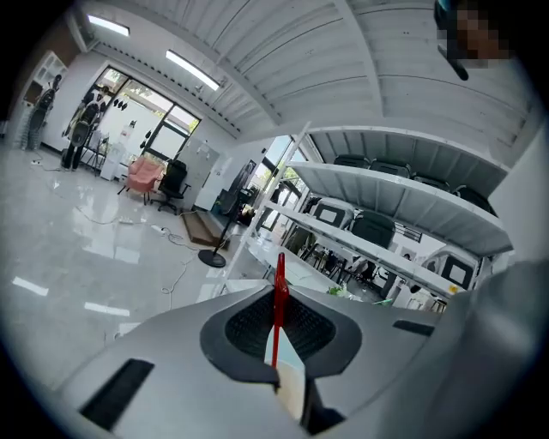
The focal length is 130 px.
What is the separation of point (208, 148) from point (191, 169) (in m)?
0.687

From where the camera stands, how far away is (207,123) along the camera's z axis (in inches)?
114.16

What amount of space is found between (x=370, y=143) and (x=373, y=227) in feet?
2.427

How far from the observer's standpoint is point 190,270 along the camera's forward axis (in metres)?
1.269

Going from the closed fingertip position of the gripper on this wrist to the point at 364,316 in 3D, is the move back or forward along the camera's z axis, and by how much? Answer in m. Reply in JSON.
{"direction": "back", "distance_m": 0.053}

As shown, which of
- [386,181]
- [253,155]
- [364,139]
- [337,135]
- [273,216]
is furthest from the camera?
[273,216]

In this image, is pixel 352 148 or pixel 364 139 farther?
pixel 352 148

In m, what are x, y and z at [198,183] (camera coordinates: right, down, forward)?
(-2.000, -0.985, 3.075)

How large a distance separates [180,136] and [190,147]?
757 mm

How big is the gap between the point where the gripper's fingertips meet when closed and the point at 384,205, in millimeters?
1215

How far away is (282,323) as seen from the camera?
0.300ft

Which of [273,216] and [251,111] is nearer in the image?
[251,111]

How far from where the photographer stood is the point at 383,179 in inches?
24.00

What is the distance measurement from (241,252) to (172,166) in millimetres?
2780

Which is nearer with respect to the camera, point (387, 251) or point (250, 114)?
point (387, 251)

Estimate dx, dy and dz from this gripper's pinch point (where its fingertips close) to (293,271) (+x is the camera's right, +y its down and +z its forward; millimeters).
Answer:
(123, 291, 719)

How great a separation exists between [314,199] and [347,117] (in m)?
1.359

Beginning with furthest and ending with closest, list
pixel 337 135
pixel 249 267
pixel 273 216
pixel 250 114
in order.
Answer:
pixel 273 216 > pixel 250 114 > pixel 249 267 > pixel 337 135

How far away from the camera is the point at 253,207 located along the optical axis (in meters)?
4.719

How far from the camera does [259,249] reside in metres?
1.039

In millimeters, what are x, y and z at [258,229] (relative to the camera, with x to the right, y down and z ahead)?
(-495, 292, 4061)

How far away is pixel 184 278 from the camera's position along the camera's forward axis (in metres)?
1.110

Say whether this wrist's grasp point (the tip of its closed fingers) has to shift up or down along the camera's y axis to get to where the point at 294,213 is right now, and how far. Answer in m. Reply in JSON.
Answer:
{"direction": "up", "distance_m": 0.099}

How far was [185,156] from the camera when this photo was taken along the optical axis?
104.29 inches

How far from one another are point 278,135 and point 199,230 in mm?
2557

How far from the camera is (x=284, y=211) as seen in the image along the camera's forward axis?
1.002 m

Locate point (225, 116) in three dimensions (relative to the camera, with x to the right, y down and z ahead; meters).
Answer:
(-1.394, -2.964, 2.967)
